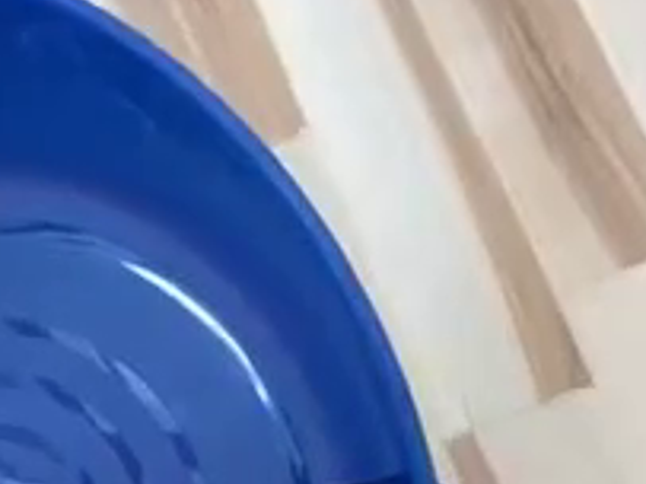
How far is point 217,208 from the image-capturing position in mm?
109

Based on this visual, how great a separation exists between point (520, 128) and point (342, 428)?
0.693ft

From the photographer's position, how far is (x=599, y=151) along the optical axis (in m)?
0.308

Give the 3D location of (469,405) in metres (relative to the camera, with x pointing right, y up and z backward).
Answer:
(0.041, -0.046, -0.284)

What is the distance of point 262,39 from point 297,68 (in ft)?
0.050

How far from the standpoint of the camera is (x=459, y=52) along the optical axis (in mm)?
324

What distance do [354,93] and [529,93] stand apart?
0.172 ft

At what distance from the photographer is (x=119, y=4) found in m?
0.341

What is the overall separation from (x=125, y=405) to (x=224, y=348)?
15 mm

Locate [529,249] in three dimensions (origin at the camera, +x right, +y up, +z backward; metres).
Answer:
(0.059, -0.003, -0.299)

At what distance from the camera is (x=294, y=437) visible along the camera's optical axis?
0.406 ft

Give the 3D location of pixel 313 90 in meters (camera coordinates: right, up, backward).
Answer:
(-0.003, 0.045, -0.323)

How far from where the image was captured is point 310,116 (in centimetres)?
32.0

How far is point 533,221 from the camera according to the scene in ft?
0.990

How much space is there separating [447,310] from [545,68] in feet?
0.269

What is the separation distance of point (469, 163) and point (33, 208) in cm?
20.1

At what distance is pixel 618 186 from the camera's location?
0.995ft

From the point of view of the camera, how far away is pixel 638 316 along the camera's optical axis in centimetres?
28.9
